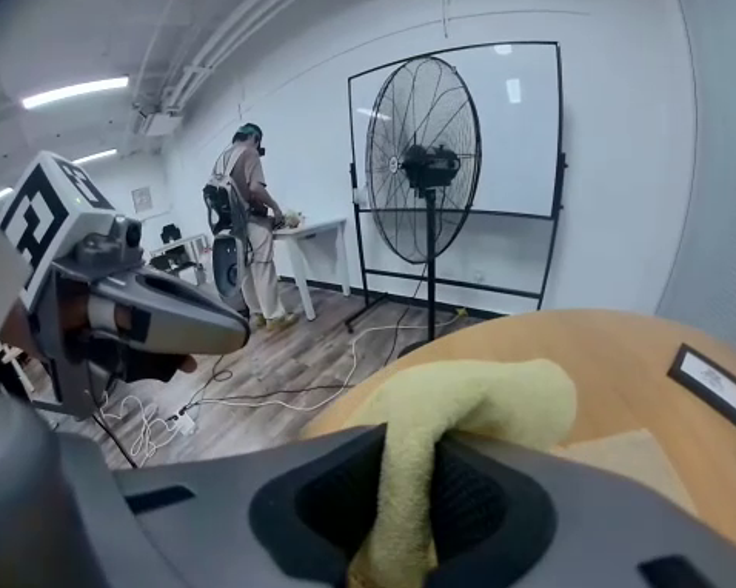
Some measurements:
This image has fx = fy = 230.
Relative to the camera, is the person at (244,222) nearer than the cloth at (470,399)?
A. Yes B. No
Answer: B.
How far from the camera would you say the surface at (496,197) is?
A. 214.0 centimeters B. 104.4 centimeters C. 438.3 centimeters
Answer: B.
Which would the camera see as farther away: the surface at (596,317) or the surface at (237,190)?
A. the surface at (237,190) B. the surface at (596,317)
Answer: A.
